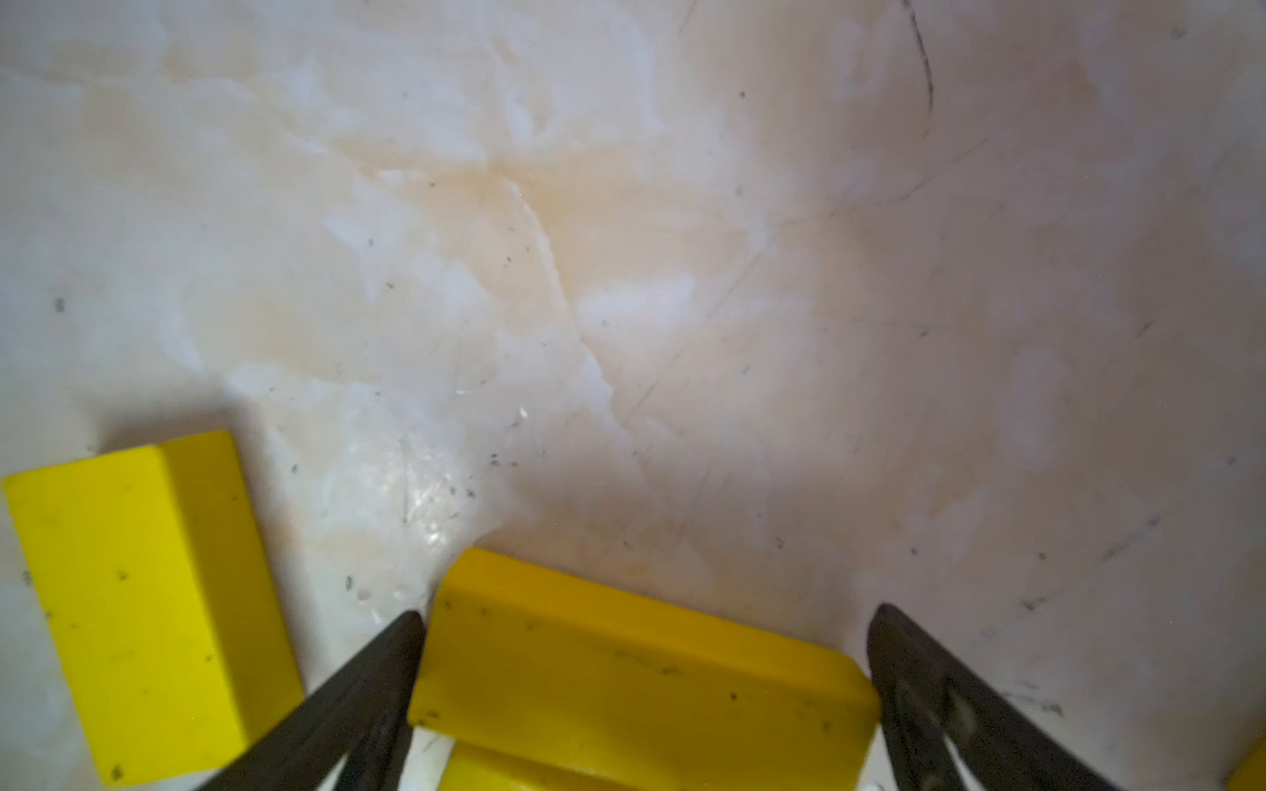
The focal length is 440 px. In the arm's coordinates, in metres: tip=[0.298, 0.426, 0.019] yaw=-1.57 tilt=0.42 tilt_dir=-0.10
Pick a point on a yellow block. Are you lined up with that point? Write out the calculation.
Yellow block: pixel (591, 679)
Where the gripper would land: (635, 644)
Error right in the image: about -0.009 m
Error up in the image: about -0.001 m
Image right, in the arm's axes = (cos(yaw), sin(yaw)) = (cos(-1.57), sin(-1.57)) = (0.001, -1.000)
Image up, in the arm's axes = (-sin(yaw), cos(yaw)) = (1.000, 0.001)
Move = error right * image right + error up * image up = -0.009 * (0.001, -1.000) + (-0.001) * (1.000, 0.001) = (-0.001, 0.009) m
New position = tip + move = (0.298, 0.426) + (-0.001, 0.009) = (0.297, 0.435) m
Distance to move = sqrt((-0.001)^2 + 0.009^2) = 0.009 m
Lined up (within 0.02 m)? 0.009 < 0.02, so yes
